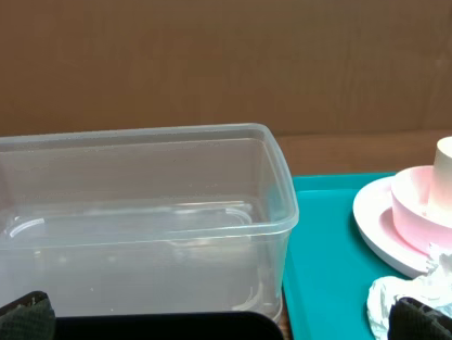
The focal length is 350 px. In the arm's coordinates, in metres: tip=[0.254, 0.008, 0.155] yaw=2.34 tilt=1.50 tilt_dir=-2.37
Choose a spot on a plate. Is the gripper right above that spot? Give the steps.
Plate: at (385, 235)
Where the gripper would land: below the image
Error right in the image ≈ 0.160 m
Error up in the image ≈ 0.217 m
Image right, in the arm's axes = (cos(yaw), sin(yaw)) = (cos(2.34), sin(2.34)) = (-0.696, 0.718)
Image up, in the arm's axes = (-sin(yaw), cos(yaw)) = (-0.718, -0.696)
Move = error right × image right + error up × image up = 0.160 × (-0.696, 0.718) + 0.217 × (-0.718, -0.696) = (-0.267, -0.036) m
Goal = tip + move = (0.254, 0.008) + (-0.267, -0.036) = (-0.013, -0.028) m
Length of the move = √((-0.267)² + (-0.036)²) = 0.269 m
Lined up (within 0.02 m)? 0.269 ≥ 0.02, so no
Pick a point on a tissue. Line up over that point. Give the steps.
Tissue: at (444, 284)
Where the gripper would land: below the image
Error right in the image ≈ 0.166 m
Error up in the image ≈ 0.127 m
Image right, in the arm's axes = (cos(yaw), sin(yaw)) = (cos(2.34), sin(2.34)) = (-0.696, 0.718)
Image up, in the arm's axes = (-sin(yaw), cos(yaw)) = (-0.718, -0.696)
Move = error right × image right + error up × image up = 0.166 × (-0.696, 0.718) + 0.127 × (-0.718, -0.696) = (-0.207, 0.031) m
Goal = tip + move = (0.254, 0.008) + (-0.207, 0.031) = (0.047, 0.039) m
Length of the move = √((-0.207)² + 0.031²) = 0.209 m
Lined up to begin with (within 0.02 m)? 0.209 ≥ 0.02, so no
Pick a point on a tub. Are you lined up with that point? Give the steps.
Tub: at (93, 219)
Where the gripper would land: below the image
Error right in the image ≈ -0.156 m
Error up in the image ≈ 0.273 m
Image right, in the arm's axes = (cos(yaw), sin(yaw)) = (cos(2.34), sin(2.34)) = (-0.696, 0.718)
Image up, in the arm's axes = (-sin(yaw), cos(yaw)) = (-0.718, -0.696)
Move = error right × image right + error up × image up = -0.156 × (-0.696, 0.718) + 0.273 × (-0.718, -0.696) = (-0.087, -0.302) m
Goal = tip + move = (0.254, 0.008) + (-0.087, -0.302) = (0.167, -0.294) m
Length of the move = √((-0.087)² + (-0.302)²) = 0.314 m
Lined up (within 0.02 m)? 0.314 ≥ 0.02, so no
